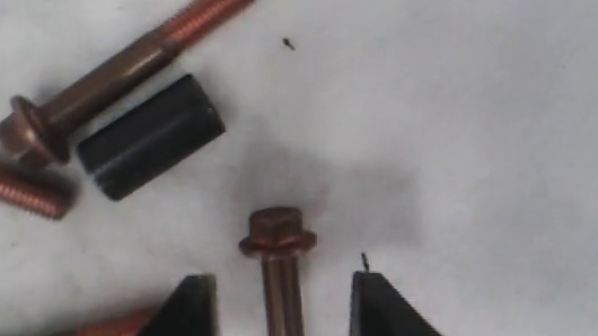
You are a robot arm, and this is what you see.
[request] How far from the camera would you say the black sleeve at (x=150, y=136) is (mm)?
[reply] 133 mm.
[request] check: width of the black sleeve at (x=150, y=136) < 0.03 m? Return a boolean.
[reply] True
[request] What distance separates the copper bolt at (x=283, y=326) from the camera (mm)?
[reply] 144 mm.
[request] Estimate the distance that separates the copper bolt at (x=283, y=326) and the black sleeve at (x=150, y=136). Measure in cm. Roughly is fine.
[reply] 6 cm.
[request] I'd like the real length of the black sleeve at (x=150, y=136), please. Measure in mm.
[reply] 33 mm.
